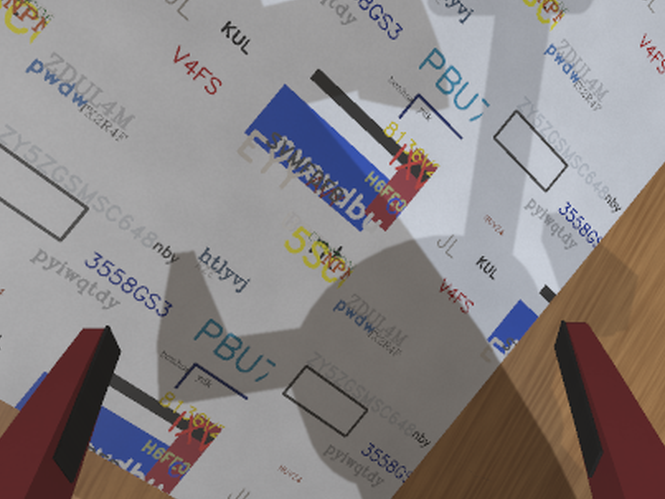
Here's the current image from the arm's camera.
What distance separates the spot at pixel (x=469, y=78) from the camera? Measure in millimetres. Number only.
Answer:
197
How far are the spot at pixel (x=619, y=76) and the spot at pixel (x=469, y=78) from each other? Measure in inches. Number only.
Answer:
2.2
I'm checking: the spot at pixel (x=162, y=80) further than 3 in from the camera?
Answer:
yep
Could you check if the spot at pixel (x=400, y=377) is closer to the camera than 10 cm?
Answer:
nope
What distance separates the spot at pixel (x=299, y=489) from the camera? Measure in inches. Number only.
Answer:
8.3
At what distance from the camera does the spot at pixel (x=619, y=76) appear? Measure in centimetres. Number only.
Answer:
20.9
